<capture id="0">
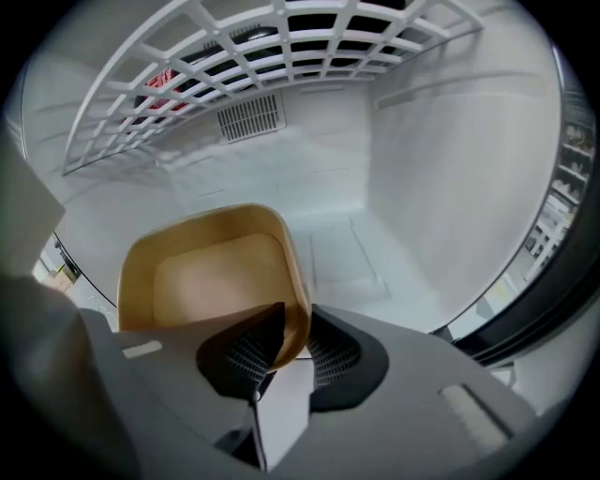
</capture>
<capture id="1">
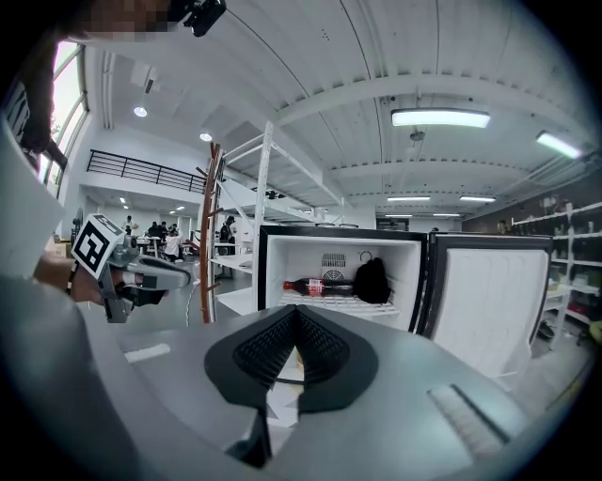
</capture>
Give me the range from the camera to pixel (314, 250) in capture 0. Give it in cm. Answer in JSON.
{"result_cm": 19.2}
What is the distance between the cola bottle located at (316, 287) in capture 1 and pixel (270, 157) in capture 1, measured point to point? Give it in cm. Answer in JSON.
{"result_cm": 101.3}
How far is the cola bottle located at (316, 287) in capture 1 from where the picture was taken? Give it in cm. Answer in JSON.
{"result_cm": 43.6}
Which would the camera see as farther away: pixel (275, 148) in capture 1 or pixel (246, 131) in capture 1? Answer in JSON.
{"result": "pixel (246, 131) in capture 1"}
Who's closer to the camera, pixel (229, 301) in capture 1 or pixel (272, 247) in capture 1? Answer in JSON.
{"result": "pixel (272, 247) in capture 1"}
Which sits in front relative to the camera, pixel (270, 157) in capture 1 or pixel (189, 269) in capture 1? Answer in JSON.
{"result": "pixel (270, 157) in capture 1"}
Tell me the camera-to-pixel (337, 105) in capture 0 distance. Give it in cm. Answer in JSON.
{"result_cm": 14.6}
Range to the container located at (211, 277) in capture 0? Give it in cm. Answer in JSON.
{"result_cm": 13.3}
